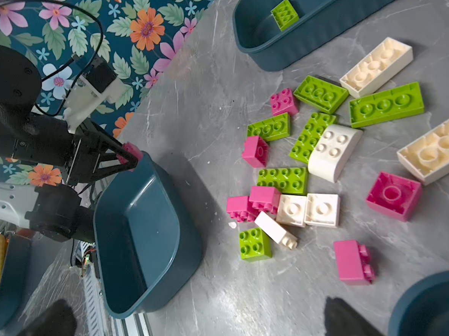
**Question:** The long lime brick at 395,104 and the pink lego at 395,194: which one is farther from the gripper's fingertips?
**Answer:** The long lime brick

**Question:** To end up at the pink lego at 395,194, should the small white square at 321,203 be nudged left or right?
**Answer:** Right

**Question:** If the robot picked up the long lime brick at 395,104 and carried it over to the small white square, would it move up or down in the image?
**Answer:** Down

